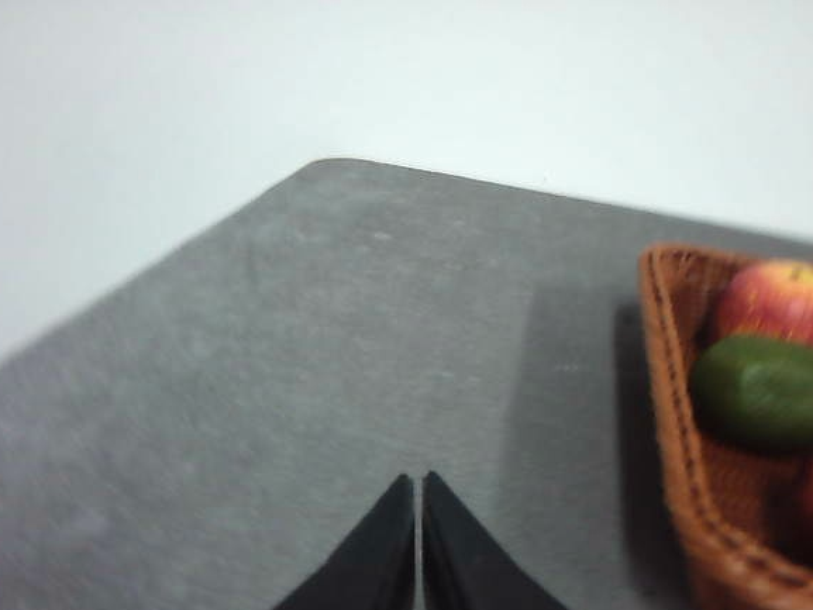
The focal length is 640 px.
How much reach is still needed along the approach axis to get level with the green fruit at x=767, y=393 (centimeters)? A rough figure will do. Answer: 17 cm more.
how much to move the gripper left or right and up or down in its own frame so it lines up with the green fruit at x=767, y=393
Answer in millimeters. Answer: To center the green fruit at x=767, y=393 on the tool axis, the gripper moves 166 mm right and 61 mm down.
